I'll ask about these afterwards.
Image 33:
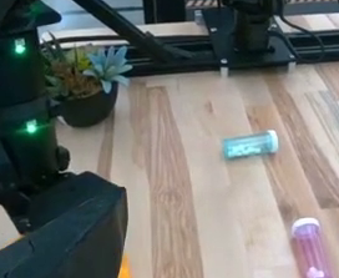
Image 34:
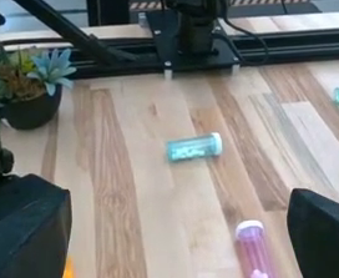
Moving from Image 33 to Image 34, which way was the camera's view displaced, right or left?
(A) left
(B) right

(B)

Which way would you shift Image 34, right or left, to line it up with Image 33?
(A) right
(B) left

(A)

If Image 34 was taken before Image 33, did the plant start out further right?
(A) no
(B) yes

(A)

